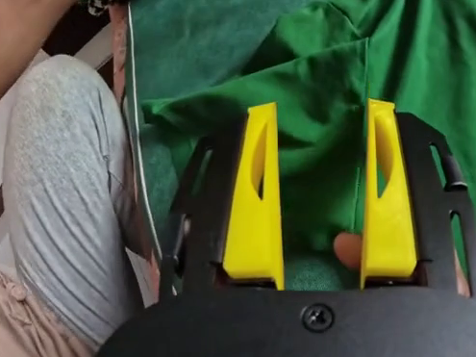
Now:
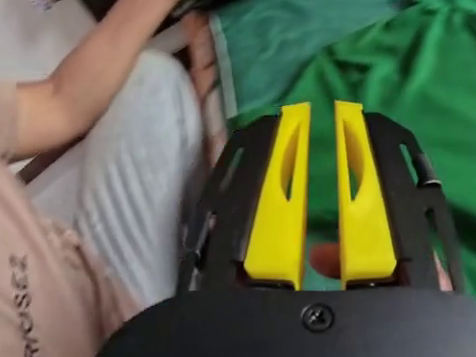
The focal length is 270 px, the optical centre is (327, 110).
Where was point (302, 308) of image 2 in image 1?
on the gripper
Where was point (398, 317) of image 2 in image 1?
on the gripper
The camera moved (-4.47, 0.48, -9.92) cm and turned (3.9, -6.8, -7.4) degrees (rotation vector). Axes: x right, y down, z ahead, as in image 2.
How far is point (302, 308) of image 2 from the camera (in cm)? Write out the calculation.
Same point in image 1: it moves with the camera, so can't triangulate
Estimated depth ≈ 4.6 cm
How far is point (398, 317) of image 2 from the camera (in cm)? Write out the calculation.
Same point in image 1: it moves with the camera, so can't triangulate
Estimated depth ≈ 4.4 cm
